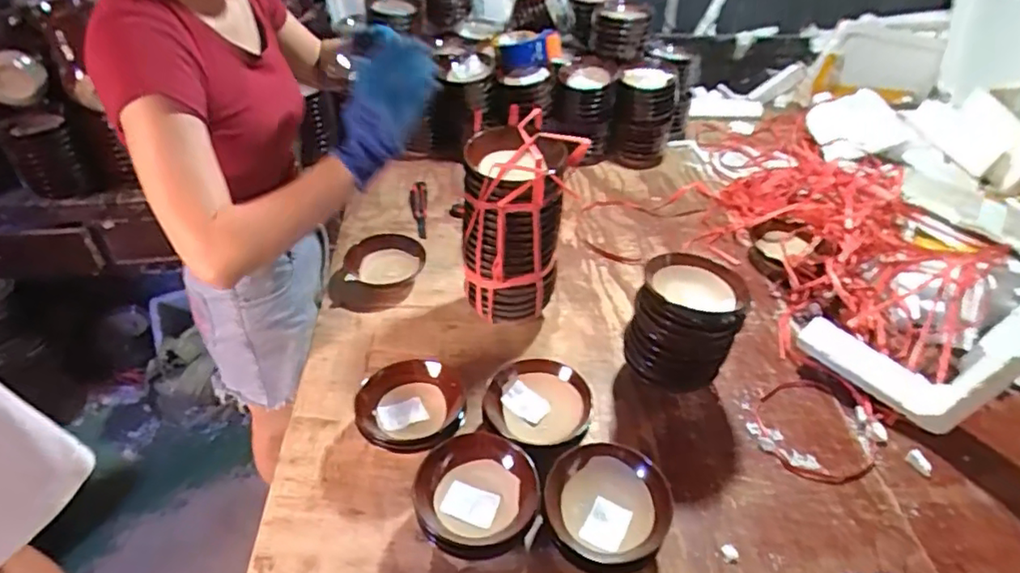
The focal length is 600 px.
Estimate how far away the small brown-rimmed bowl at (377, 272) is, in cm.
119.6
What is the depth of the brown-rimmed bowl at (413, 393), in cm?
92.4
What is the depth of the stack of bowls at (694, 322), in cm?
97.3
